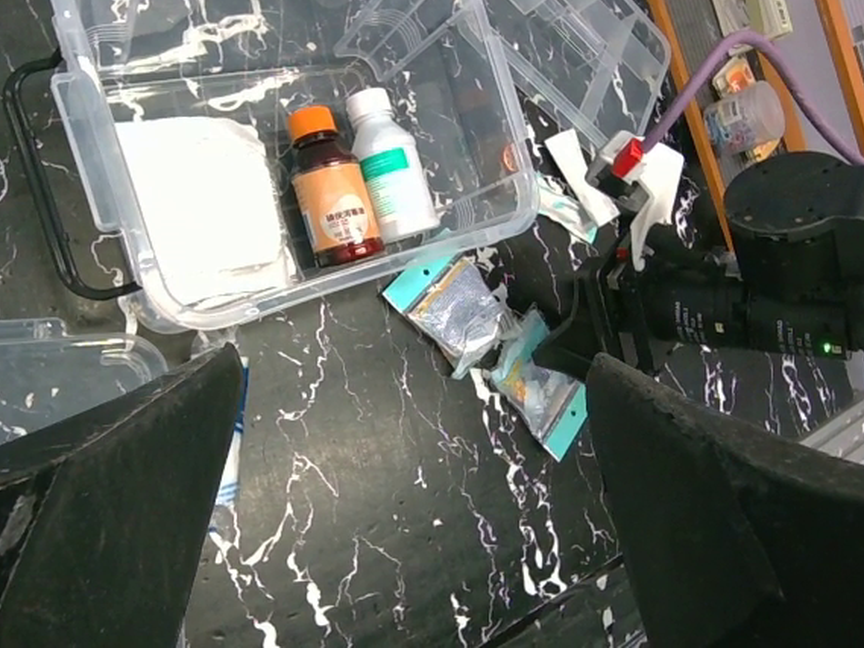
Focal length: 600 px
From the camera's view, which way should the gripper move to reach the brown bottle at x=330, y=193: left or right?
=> Left.
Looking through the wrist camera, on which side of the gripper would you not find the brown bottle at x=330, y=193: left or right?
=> Right.
